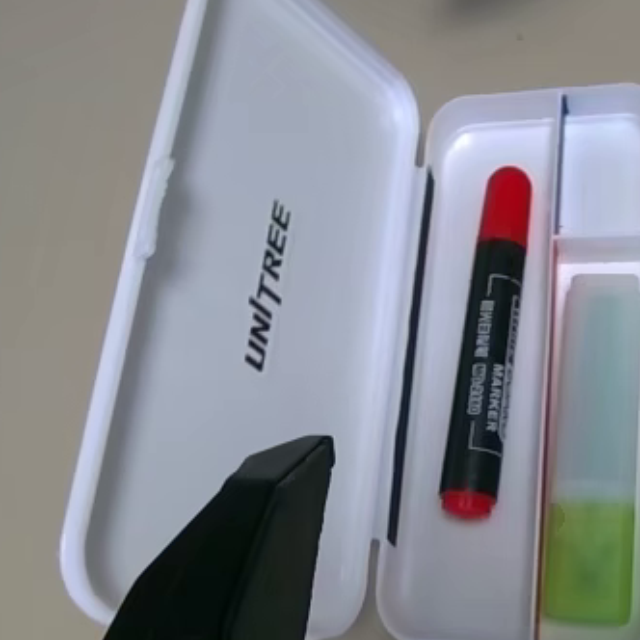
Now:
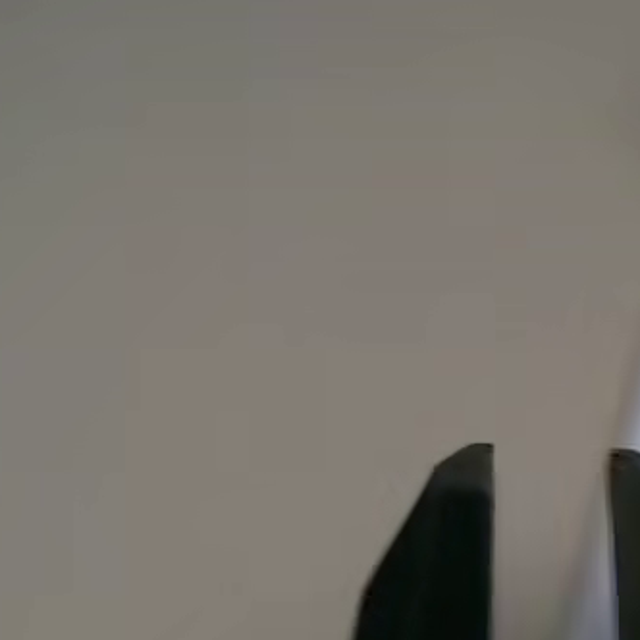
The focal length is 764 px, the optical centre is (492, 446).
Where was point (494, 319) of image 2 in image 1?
hidden
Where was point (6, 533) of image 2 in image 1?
out of view
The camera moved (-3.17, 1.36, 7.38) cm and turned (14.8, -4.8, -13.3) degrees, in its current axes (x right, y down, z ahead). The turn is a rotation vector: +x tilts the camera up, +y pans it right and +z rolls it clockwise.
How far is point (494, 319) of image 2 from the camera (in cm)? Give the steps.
Same point in image 1: hidden, so can't triangulate
Estimated depth ~ 24.1 cm
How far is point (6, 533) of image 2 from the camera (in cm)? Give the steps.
Same point in image 1: out of view, so can't triangulate
Estimated depth ~ 22.3 cm
